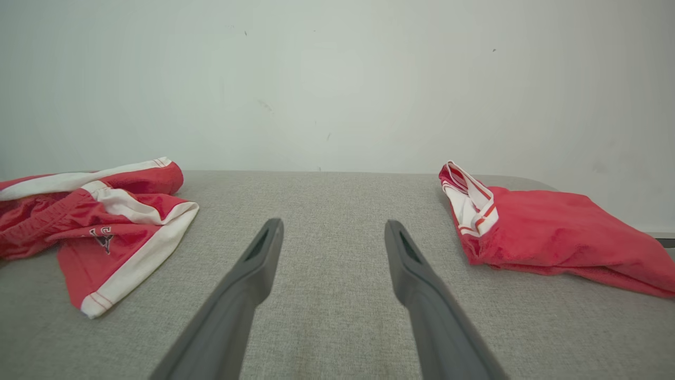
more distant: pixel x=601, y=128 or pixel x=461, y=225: pixel x=601, y=128
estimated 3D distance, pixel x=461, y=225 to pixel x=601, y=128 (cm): 64.5
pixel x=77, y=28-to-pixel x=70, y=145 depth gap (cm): 16.8
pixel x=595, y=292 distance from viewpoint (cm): 21.4
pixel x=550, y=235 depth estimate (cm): 22.2
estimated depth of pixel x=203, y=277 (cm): 22.6
